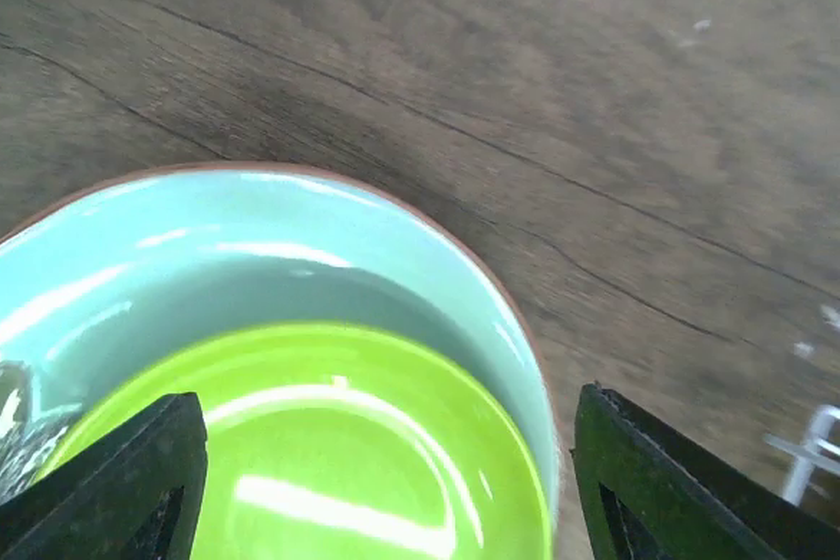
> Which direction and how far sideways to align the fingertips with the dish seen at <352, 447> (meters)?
Left by 0.011 meters
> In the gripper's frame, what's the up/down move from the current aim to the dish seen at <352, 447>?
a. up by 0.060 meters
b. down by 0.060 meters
b.
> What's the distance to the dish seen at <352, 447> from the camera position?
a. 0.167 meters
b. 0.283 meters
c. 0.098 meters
a.
